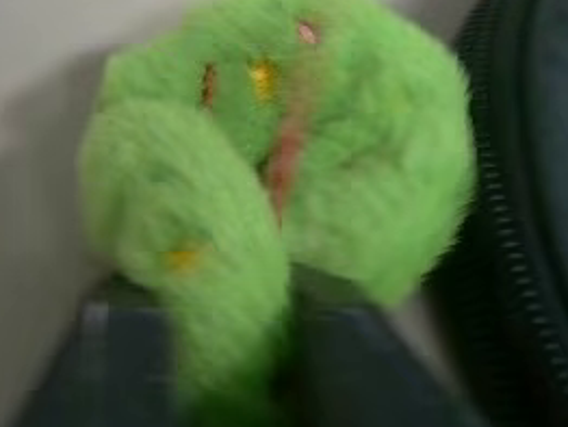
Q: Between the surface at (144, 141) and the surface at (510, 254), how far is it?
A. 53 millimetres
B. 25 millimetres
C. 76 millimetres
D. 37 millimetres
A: A
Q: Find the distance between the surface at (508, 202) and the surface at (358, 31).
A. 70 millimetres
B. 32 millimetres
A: B
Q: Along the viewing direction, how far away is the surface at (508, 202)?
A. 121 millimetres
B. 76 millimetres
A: A
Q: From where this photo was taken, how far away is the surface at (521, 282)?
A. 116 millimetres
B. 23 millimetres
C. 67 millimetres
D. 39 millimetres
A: A
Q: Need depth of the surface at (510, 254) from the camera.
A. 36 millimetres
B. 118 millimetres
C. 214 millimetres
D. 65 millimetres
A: B
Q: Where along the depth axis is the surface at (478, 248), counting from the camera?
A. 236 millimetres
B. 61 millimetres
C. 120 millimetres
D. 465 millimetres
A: C
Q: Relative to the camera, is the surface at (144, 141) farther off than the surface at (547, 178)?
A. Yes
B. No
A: B
